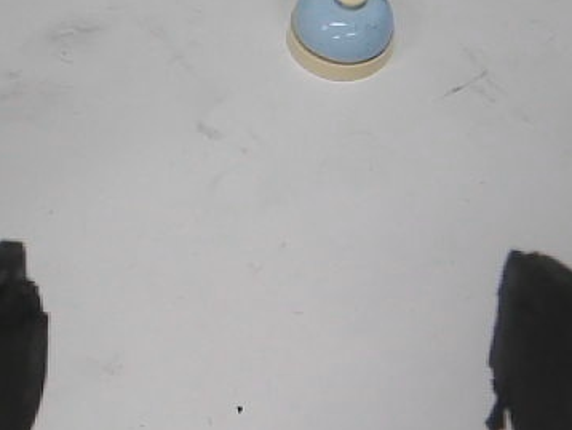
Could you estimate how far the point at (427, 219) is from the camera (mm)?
409 mm
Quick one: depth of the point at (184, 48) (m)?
0.450 m
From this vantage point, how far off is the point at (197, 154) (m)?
0.416 m
